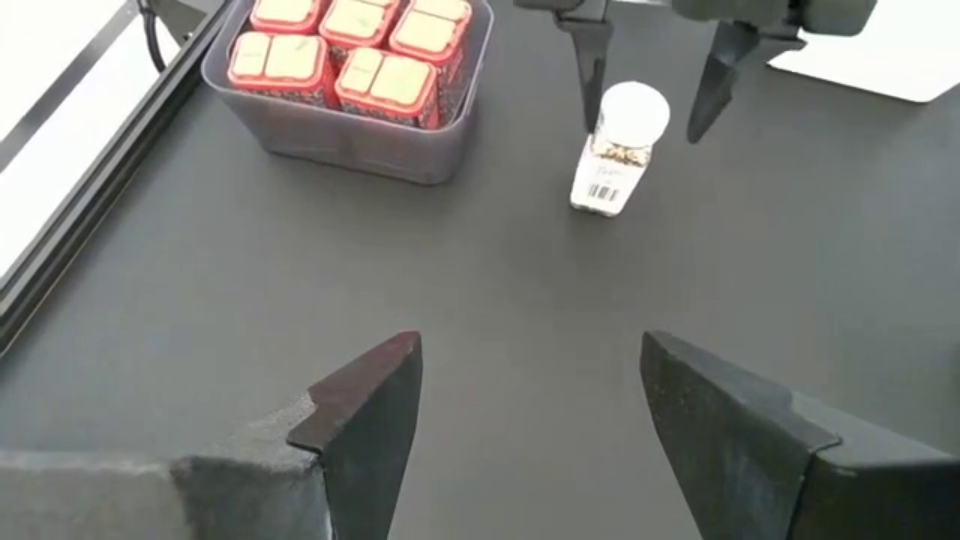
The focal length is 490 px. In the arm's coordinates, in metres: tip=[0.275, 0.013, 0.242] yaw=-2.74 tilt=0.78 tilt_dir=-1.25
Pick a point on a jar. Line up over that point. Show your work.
Jar: at (615, 147)
Where the gripper would land: (472, 452)
Gap right in the image ≈ 0.087 m
Gap up in the image ≈ 0.179 m
Image right, in the arm's axes = (cos(yaw), sin(yaw)) = (cos(-2.74), sin(-2.74)) = (-0.920, -0.391)
Image up, in the arm's axes = (-sin(yaw), cos(yaw)) = (0.391, -0.920)
Move = gap right × image right + gap up × image up = 0.087 × (-0.920, -0.391) + 0.179 × (0.391, -0.920) = (-0.010, -0.199) m
Target = tip + move = (0.275, 0.013) + (-0.010, -0.199) = (0.265, -0.186) m
Length of the move = √((-0.010)² + (-0.199)²) = 0.199 m
Already lined up (within 0.02 m)? 0.199 ≥ 0.02, so no
